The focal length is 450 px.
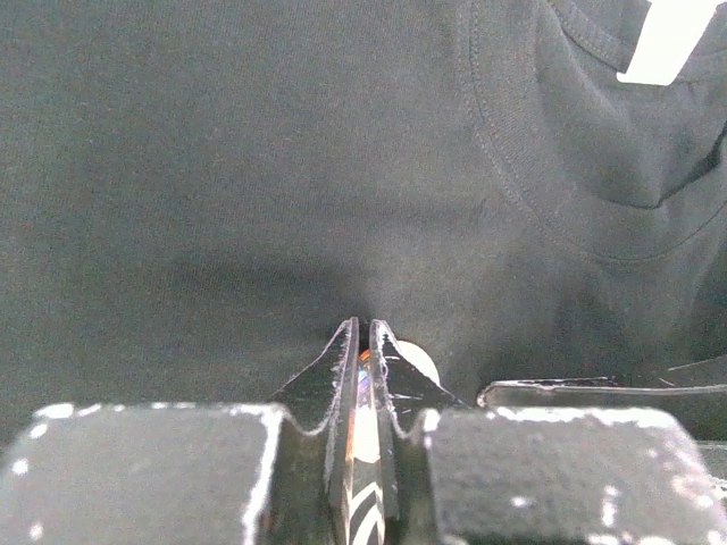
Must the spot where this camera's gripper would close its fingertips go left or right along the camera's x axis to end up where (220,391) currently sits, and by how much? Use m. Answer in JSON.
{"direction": "left", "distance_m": 0.040}

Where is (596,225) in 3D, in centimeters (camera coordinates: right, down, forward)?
(9.0, -2.0, 17.2)

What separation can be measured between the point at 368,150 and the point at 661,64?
4.74 inches

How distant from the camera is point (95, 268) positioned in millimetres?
109

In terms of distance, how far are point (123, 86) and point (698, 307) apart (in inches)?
9.61

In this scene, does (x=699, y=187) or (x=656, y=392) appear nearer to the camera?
(x=656, y=392)

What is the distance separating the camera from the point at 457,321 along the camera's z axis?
155mm

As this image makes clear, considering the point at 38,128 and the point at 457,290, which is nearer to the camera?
the point at 38,128

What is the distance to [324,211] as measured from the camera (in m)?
0.130

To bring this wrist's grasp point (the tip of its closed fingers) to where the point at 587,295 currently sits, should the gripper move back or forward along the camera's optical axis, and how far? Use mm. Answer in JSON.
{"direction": "forward", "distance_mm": 29}

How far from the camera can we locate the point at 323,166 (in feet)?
0.416

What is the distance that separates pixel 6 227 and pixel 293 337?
7.5 centimetres

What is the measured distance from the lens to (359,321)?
141 mm

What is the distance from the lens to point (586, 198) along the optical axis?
0.167m

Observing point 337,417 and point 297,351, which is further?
point 297,351

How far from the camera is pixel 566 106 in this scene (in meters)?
0.152

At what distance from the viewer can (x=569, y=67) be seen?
14.7 cm

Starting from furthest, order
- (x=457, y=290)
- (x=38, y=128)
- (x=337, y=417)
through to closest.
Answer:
(x=457, y=290), (x=38, y=128), (x=337, y=417)

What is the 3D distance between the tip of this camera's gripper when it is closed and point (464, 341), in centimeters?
3.8

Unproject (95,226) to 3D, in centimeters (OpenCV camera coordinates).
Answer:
(-6.6, -1.2, 10.8)

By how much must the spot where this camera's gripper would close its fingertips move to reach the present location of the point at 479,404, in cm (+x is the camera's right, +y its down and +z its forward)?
(4.4, 3.1, 1.7)

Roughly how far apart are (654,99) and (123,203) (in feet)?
0.614

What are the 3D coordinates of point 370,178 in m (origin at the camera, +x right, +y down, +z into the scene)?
(0.001, -0.029, 0.133)

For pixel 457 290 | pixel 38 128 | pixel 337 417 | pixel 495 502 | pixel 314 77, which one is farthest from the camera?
pixel 457 290

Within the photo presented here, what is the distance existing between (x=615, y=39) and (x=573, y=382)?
12.8 centimetres

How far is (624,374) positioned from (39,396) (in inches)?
8.42

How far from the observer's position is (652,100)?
16.8cm
